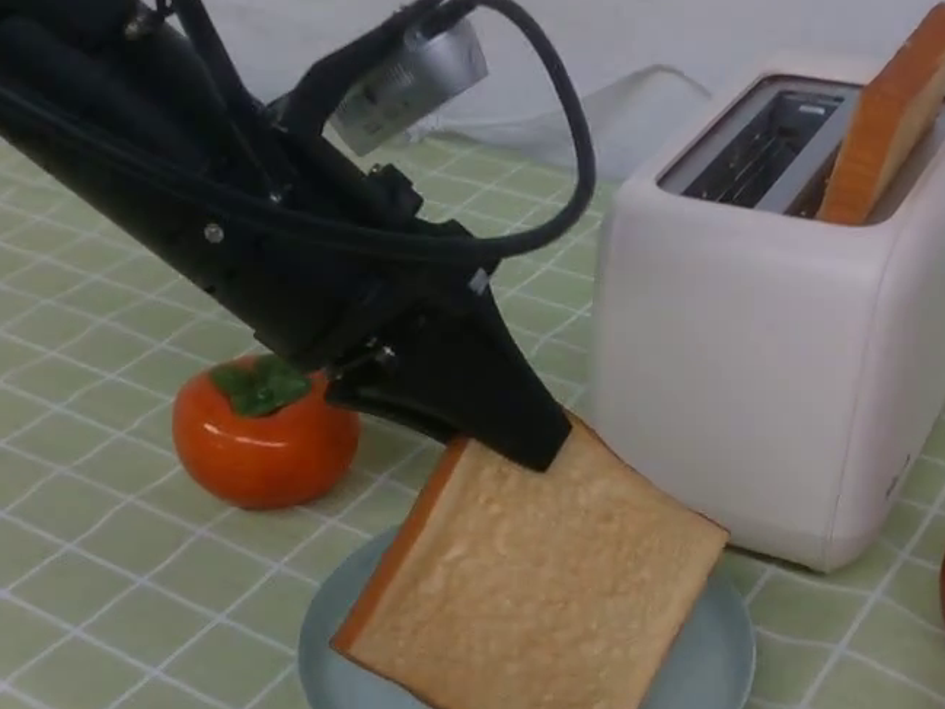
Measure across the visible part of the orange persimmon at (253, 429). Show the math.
Real size: about 8.9 cm
Endpoints: (176, 395), (345, 471)
Apparent size = sqrt((345 - 176)^2 + (471 - 395)^2) = 185 px
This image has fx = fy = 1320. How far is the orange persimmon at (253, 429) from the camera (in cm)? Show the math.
Depth = focal length * real size / apparent size = 1320 * 8.9 / 185 = 63.5 cm
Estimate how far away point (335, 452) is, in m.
0.638
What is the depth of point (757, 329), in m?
0.519
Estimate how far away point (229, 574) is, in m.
0.621
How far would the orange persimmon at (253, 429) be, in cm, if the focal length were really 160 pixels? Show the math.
Depth = focal length * real size / apparent size = 160 * 8.9 / 185 = 7.7 cm
